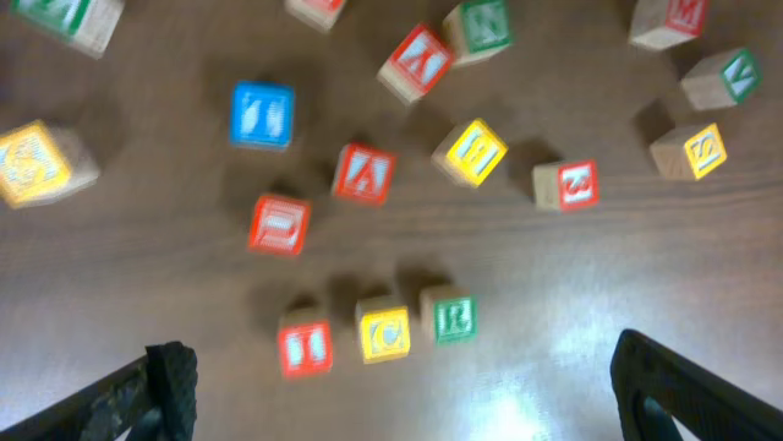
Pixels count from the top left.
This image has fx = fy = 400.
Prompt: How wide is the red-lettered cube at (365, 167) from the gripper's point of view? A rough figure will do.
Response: 3 centimeters

